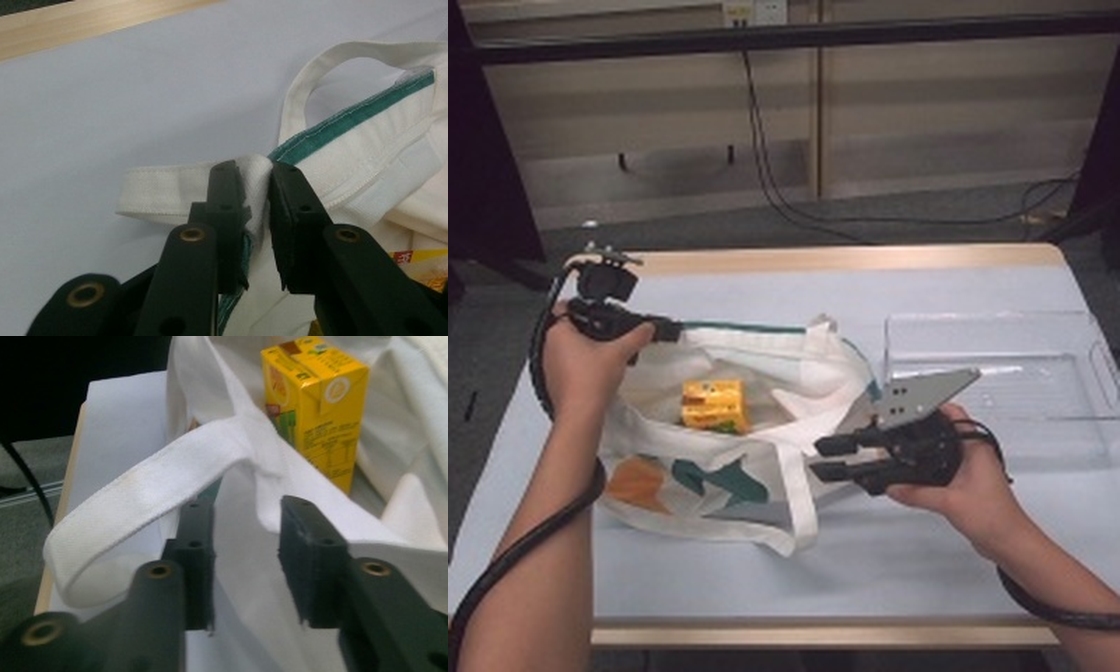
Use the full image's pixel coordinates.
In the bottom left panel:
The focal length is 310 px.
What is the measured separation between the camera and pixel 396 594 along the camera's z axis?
0.060 meters

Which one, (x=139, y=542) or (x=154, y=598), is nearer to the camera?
(x=154, y=598)

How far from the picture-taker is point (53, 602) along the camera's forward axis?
0.201m

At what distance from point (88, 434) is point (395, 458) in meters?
0.308

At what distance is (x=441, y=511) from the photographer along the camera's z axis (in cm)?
18.1

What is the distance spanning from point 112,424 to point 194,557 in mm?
324

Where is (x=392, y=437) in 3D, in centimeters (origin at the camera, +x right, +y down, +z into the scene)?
(12.4, -4.9, 22.4)

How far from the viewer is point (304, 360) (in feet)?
0.586

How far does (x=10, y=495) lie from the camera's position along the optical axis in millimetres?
1204

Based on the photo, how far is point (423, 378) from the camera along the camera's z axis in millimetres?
195

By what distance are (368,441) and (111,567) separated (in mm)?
214

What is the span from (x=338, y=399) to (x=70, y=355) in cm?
110.7

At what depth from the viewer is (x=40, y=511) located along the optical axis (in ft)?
3.830

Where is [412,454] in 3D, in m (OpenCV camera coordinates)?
(0.130, -0.034, 0.209)

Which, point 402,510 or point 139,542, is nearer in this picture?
point 402,510

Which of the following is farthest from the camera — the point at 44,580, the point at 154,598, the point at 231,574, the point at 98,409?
the point at 98,409

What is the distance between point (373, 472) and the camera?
0.216 meters
